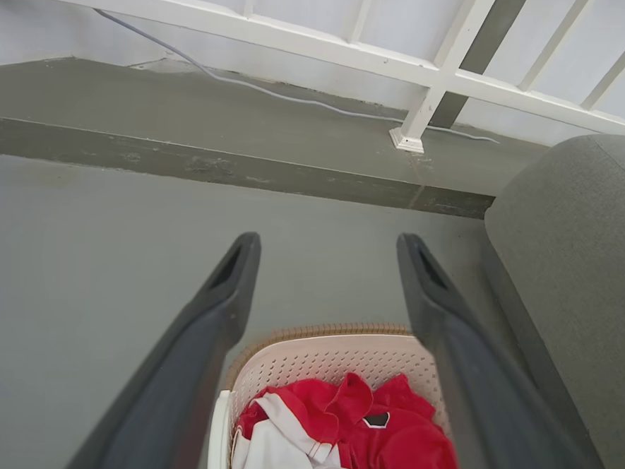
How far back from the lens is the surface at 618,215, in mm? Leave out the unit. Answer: 403
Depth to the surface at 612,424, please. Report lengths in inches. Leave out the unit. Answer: 14.6
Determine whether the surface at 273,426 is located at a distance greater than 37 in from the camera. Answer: no
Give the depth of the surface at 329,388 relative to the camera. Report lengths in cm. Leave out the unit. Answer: 42.1
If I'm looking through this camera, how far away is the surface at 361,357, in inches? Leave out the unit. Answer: 16.5
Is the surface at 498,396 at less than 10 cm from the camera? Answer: yes
